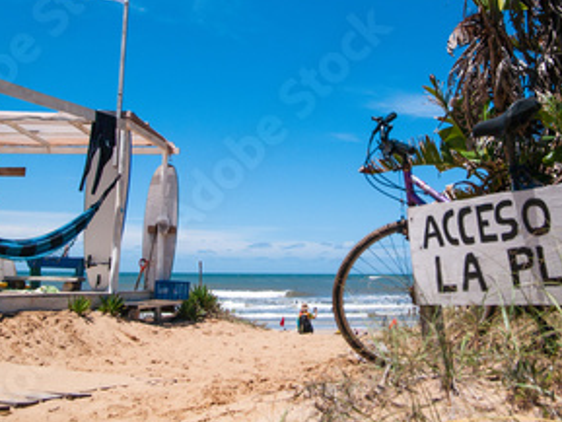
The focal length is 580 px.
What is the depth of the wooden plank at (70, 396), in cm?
403.9
